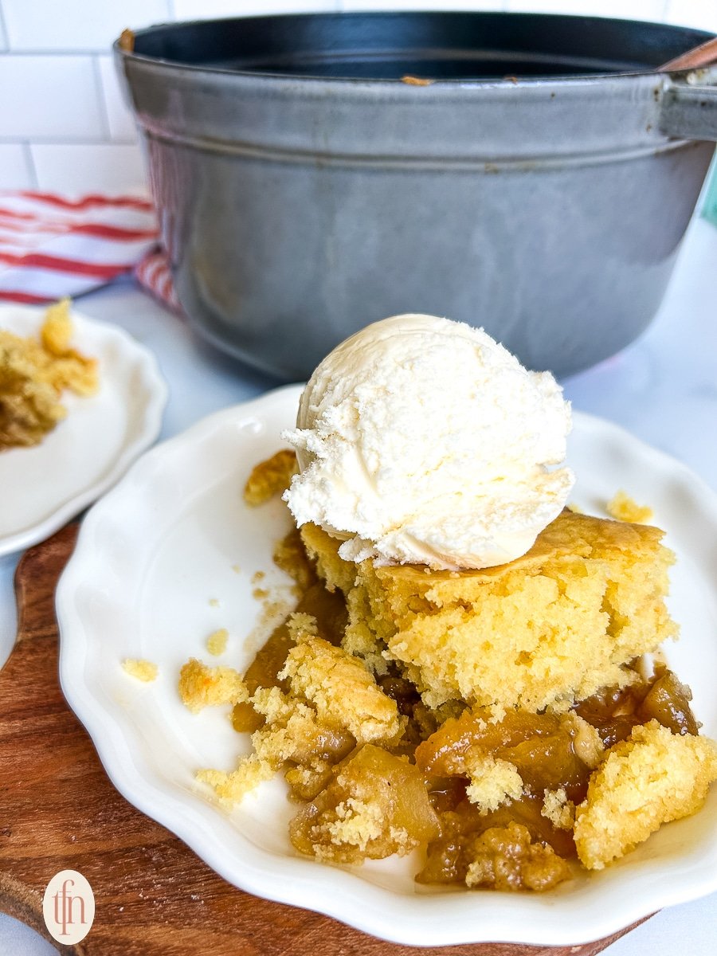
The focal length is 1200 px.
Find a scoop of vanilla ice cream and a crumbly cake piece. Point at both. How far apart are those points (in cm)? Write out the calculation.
Scoop of vanilla ice cream: pixel (429, 446), depth ≈ 25.4 cm
Crumbly cake piece: pixel (513, 613), depth ≈ 25.1 cm
Difference across the image ≈ 3.9 cm
Depth difference = 25.4 - 25.1 = 0.3 cm
Distance = √(difference across the image² + depth difference²) = √(3.9² + 0.3²) = 3.9 cm
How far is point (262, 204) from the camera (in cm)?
30.5
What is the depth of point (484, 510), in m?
0.255
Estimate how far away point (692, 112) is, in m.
0.279
